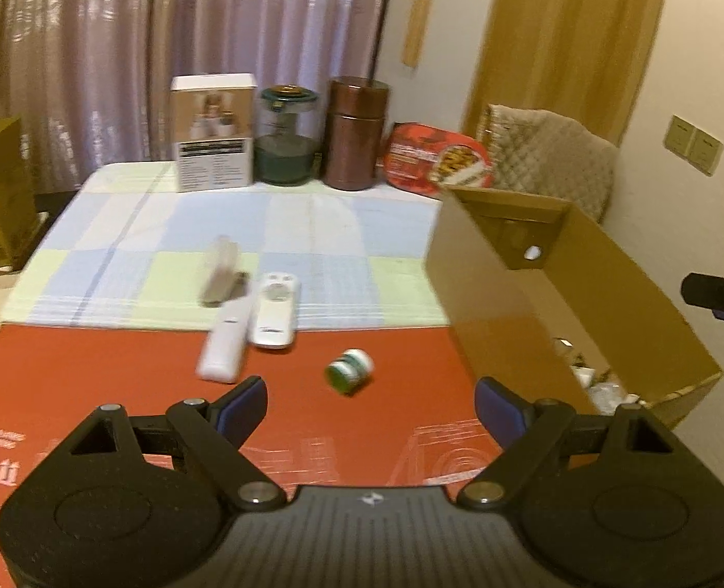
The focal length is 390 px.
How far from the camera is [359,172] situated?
2.197 ft

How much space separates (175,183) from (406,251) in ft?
1.400

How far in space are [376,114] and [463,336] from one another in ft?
1.353

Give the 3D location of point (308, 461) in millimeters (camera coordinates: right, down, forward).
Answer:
(-45, 141, 303)

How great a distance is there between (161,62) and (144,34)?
0.506ft

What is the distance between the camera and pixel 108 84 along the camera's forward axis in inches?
44.40

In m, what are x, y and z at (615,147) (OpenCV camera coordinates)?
(0.655, -0.379, 0.789)

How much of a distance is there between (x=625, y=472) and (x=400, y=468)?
278mm

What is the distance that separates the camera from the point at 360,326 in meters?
0.434

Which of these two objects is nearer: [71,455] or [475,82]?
[71,455]

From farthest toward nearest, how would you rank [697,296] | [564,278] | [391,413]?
[564,278], [391,413], [697,296]

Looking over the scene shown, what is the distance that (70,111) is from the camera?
44.89 inches

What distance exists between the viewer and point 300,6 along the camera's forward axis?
111.8cm

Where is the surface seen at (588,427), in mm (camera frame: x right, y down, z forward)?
(58, 35, 83)

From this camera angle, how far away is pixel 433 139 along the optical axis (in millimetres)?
660

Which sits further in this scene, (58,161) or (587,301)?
(58,161)

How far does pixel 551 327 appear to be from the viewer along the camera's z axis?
1.559ft

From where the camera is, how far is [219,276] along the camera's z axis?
1.292 ft

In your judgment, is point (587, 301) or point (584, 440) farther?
point (587, 301)

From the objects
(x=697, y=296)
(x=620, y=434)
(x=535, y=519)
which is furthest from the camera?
(x=697, y=296)

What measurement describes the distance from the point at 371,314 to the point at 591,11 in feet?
2.770

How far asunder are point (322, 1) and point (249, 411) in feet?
4.892

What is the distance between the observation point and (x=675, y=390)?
0.318 meters
